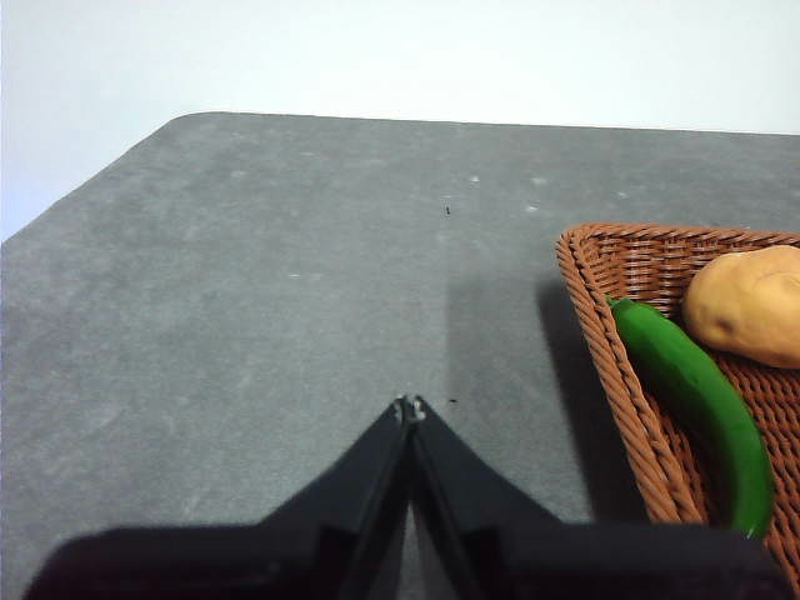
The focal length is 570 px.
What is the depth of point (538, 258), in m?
0.446
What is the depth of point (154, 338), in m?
0.345
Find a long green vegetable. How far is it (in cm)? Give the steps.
Position in the image: (694, 400)
Opposite edges: (678, 422), (736, 391)
Size in pixels = √((736 − 678)² + (422 − 391)²) = 66 px
Actual size ≈ 3.1 cm
Distance from the camera = focal length × actual size / size in pixels = 570 × 3.1 / 66 = 26.8 cm
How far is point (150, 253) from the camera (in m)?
0.430
